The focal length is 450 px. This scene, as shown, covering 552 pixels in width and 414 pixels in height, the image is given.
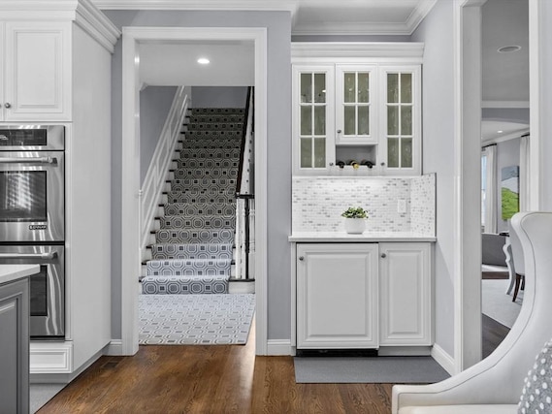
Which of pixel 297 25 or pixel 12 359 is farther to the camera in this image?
pixel 297 25

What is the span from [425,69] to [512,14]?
989mm

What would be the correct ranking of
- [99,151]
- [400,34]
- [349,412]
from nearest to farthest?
[349,412]
[99,151]
[400,34]

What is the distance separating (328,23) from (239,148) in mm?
4272

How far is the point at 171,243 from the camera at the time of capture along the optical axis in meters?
6.42

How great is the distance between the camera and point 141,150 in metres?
7.06

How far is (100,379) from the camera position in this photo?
2.99 m

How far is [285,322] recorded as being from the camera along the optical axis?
3.48 m

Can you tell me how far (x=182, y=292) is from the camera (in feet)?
18.3

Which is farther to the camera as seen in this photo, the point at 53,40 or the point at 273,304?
the point at 273,304

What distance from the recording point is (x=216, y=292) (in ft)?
18.3

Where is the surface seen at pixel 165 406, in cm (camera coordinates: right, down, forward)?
(-63, 114, 260)

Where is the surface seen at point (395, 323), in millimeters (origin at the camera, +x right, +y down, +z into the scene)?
(897, 875, 3383)

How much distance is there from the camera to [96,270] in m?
3.25

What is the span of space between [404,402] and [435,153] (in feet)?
7.52

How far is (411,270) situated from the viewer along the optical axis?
3390 mm

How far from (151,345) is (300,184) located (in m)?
1.82

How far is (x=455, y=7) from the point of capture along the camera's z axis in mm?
2933

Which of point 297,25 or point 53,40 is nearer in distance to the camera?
point 53,40

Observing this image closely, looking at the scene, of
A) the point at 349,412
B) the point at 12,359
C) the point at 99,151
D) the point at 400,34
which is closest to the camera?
the point at 12,359

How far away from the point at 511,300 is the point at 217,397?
4.33 m

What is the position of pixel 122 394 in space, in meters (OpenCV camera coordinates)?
(-0.93, 1.13, 2.77)

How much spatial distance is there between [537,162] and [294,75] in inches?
88.0
